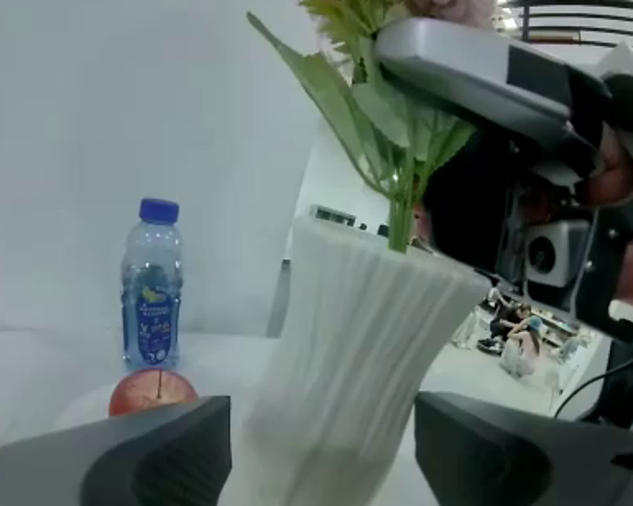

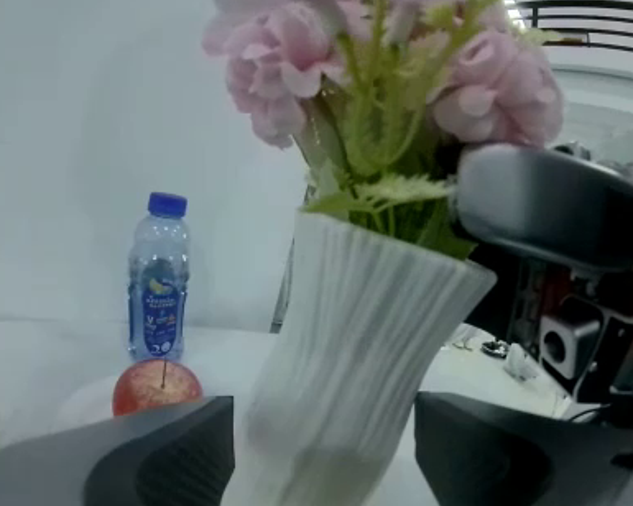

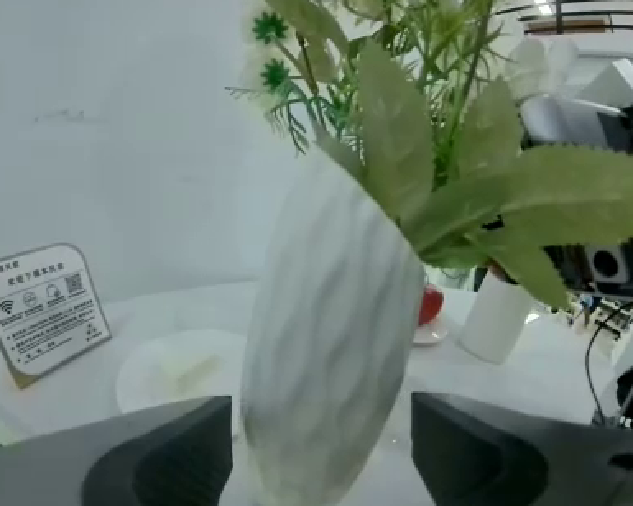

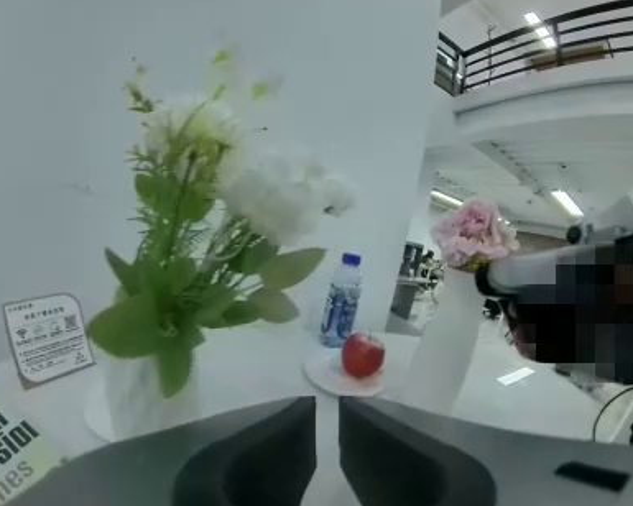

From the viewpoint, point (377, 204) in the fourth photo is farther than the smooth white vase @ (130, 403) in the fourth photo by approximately 51.5 cm.
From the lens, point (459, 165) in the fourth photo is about 357.5 cm away.
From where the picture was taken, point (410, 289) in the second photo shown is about 6.1 cm away.
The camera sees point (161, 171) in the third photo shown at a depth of 35.6 cm.
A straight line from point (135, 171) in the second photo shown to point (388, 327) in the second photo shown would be 36.5 cm long.
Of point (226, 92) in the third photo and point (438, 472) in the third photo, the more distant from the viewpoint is point (226, 92) in the third photo.
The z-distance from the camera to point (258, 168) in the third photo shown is 43.1 cm.
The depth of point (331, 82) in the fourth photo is 53.0 cm.
